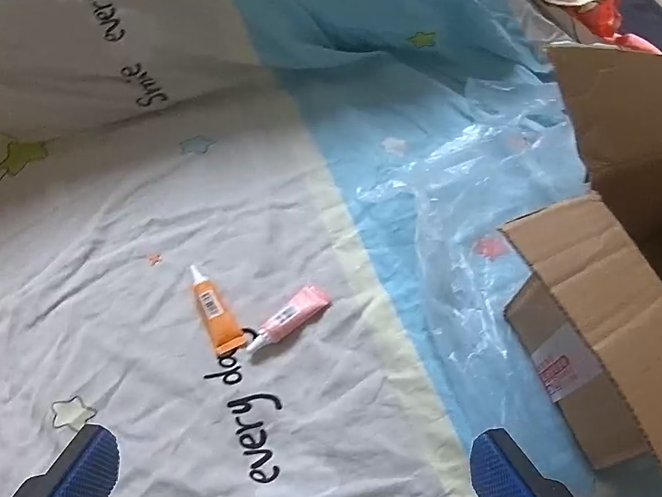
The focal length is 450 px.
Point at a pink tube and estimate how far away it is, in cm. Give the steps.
Location: (309, 301)
Opposite edges: (246, 347), (324, 291)
Size in the image = sqrt((324 - 246)^2 + (347 - 291)^2) = 96 px
Real size: about 7.4 cm
Depth = focal length * real size / size in the image = 450 * 7.4 / 96 = 34.7 cm
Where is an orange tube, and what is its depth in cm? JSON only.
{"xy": [227, 337], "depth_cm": 32.7}
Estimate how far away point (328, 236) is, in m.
0.378
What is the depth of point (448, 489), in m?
0.277
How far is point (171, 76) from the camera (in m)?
0.415
